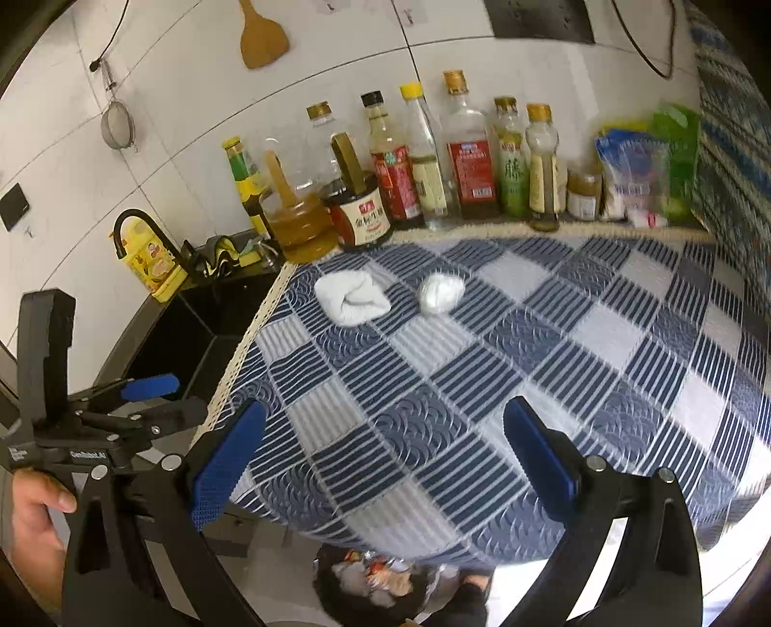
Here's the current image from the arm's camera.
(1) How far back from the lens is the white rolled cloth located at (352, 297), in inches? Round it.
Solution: 15 inches.
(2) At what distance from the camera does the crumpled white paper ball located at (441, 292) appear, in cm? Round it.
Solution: I'd estimate 32 centimetres.
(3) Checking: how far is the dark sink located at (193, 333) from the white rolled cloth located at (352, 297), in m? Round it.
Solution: roughly 0.61 metres
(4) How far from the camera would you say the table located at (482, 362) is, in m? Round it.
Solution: Estimated at 0.29 metres.
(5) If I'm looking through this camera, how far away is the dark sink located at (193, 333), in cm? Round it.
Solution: 72 centimetres, roughly.
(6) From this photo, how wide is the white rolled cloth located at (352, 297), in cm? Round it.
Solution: 8 centimetres or so.
